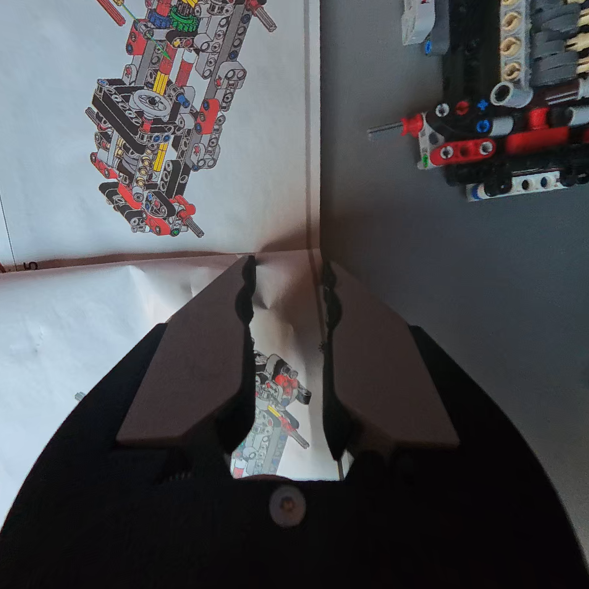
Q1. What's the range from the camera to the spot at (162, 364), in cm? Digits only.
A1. 8

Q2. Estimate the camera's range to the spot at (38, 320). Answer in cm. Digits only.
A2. 14

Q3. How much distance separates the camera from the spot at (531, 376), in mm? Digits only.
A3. 175

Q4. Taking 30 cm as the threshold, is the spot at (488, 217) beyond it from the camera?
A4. No.

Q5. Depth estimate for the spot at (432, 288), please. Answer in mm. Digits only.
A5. 165

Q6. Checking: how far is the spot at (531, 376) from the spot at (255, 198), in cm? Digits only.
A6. 18

